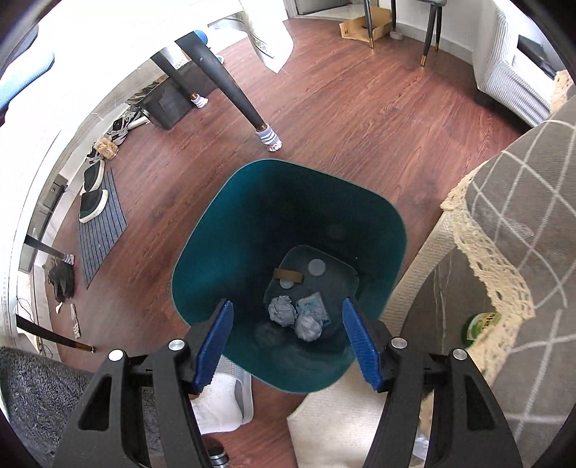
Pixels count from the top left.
Q: Let me know the depth of the striped sock at x=268, y=137. Roughly is fine. Spell it out.
A: fifty-eight centimetres
Q: Depth-wise, the spot at pixel x=125, y=125 or the mat at x=97, y=220: which comes first?
A: the mat at x=97, y=220
Q: What distance is there between the striped sock at x=268, y=137 and the spot at pixel x=454, y=278? Roughly is fine. Spell it out.
A: fifty-seven centimetres
